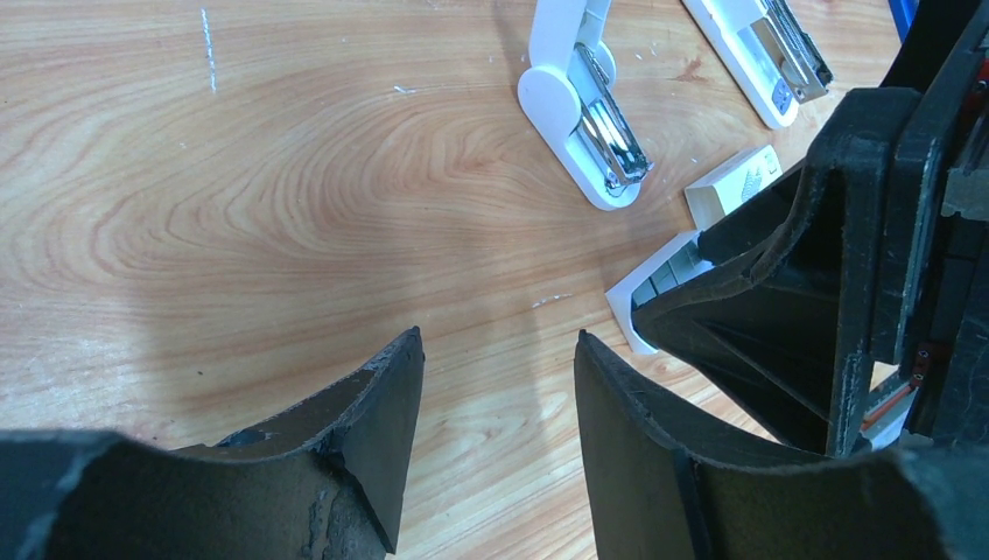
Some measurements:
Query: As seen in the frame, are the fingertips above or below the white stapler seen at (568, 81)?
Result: Below
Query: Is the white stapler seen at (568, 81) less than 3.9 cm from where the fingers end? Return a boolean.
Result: False
